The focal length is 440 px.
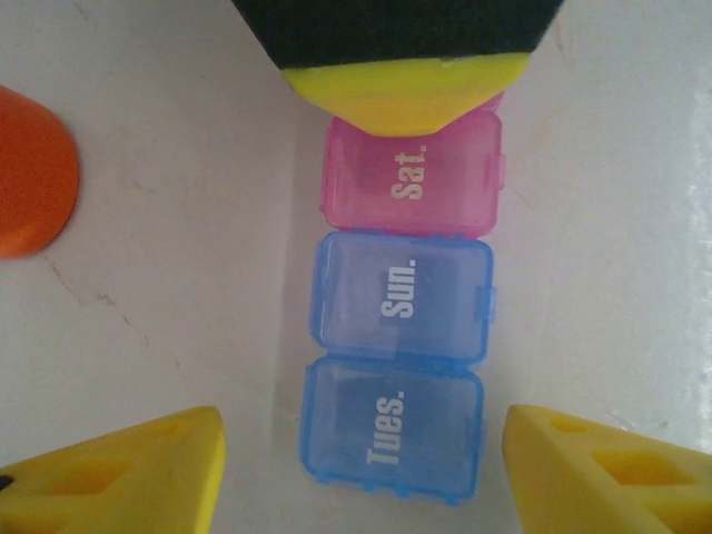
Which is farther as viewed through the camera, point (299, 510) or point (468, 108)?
point (299, 510)

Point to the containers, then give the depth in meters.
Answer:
(406, 323), 0.095 meters

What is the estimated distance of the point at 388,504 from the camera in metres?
0.116

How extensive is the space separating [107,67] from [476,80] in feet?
0.425

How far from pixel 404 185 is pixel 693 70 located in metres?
0.082

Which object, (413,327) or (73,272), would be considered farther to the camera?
(73,272)

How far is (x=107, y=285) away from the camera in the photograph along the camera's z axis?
135 millimetres

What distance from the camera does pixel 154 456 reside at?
0.235ft

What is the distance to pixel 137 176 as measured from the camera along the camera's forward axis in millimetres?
135

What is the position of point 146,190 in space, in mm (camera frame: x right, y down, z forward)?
(-65, -23, 134)

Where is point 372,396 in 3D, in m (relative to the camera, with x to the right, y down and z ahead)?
(0.003, 0.028, 0.095)

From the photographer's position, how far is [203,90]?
13.3 cm

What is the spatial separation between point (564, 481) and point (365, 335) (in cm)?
4.6

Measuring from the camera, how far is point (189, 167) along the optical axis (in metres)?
0.132

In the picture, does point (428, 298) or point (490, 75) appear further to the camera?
point (428, 298)

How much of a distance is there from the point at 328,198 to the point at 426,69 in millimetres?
43

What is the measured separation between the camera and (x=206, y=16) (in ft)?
0.442

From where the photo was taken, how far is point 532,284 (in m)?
0.113

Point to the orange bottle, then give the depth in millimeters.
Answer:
(32, 174), 123 millimeters
